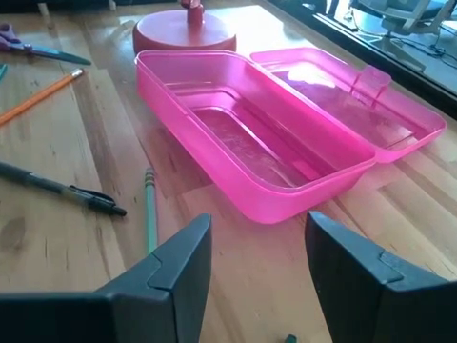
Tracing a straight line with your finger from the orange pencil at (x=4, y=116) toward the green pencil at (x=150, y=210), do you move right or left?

right

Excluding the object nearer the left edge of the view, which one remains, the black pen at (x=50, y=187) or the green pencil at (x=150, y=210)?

the green pencil

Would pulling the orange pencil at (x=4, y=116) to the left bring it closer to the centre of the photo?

no

